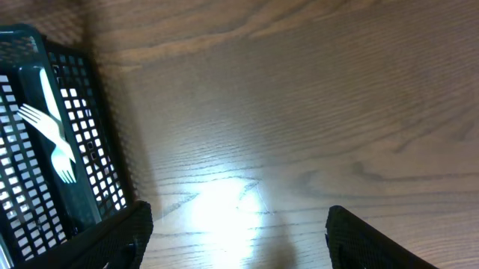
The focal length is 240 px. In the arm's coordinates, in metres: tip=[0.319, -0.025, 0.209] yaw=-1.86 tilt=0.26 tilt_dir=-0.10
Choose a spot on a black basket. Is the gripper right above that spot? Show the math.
Black basket: pixel (50, 209)
Where the gripper would land: (247, 130)
Offset right in the picture ≈ -0.266 m
Offset up in the picture ≈ -0.109 m
Picture right, in the arm's axes = (cos(yaw), sin(yaw)) = (cos(-1.86), sin(-1.86)) = (-0.285, -0.958)
Picture up, in the arm's axes = (-sin(yaw), cos(yaw)) = (0.958, -0.285)
Move = offset right × picture right + offset up × picture up = -0.266 × (-0.285, -0.958) + (-0.109) × (0.958, -0.285) = (-0.029, 0.286) m
Target = tip + move = (0.319, -0.025) + (-0.029, 0.286) = (0.290, 0.261) m
Length of the move = √((-0.029)² + 0.286²) = 0.287 m
Lined up (within 0.02 m)? 0.287 ≥ 0.02, so no
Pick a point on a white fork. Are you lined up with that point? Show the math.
White fork: pixel (43, 123)
Where the gripper would land: (247, 130)
Offset right in the picture ≈ -0.263 m
Offset up in the picture ≈ 0.008 m
Picture right, in the arm's axes = (cos(yaw), sin(yaw)) = (cos(-1.86), sin(-1.86)) = (-0.285, -0.958)
Picture up, in the arm's axes = (-sin(yaw), cos(yaw)) = (0.958, -0.285)
Move = offset right × picture right + offset up × picture up = -0.263 × (-0.285, -0.958) + 0.008 × (0.958, -0.285) = (0.083, 0.250) m
Target = tip + move = (0.319, -0.025) + (0.083, 0.250) = (0.402, 0.225) m
Length of the move = √(0.083² + 0.250²) = 0.263 m
Lined up (within 0.02 m)? 0.263 ≥ 0.02, so no
